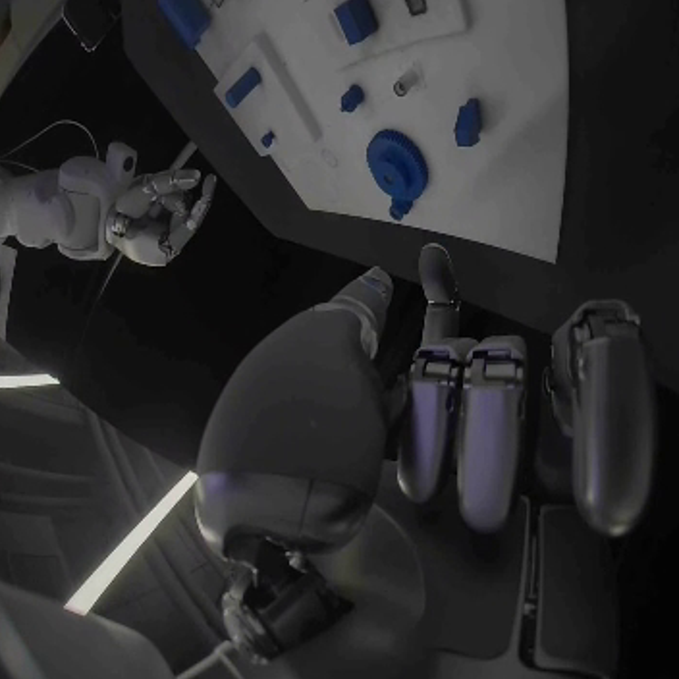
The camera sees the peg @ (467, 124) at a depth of 12.2 centimetres.
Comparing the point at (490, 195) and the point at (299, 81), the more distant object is the point at (299, 81).
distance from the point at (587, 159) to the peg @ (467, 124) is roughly 8.4 centimetres
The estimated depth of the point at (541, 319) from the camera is 25.0 centimetres.
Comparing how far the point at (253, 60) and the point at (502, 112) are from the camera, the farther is the point at (253, 60).
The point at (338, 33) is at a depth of 13.6 centimetres.
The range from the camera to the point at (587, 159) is 9.9 centimetres.
